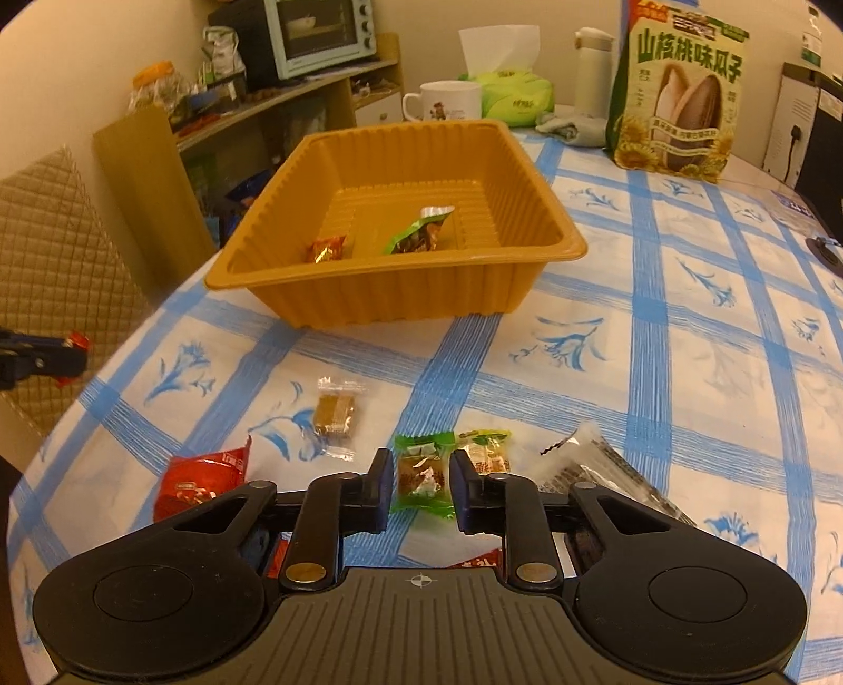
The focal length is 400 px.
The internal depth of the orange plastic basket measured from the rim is 6.5 cm.
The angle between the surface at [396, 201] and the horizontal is 1°.
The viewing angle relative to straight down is 44°.
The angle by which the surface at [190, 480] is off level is 4°.
